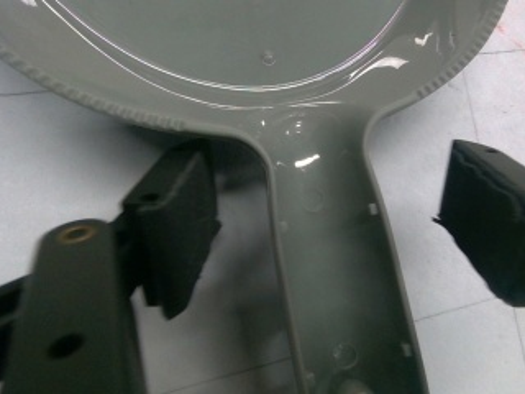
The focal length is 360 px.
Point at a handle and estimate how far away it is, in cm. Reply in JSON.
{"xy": [350, 320], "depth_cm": 8.6}
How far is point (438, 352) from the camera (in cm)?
12.2
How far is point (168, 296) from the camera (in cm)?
7.3
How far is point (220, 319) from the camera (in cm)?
10.8
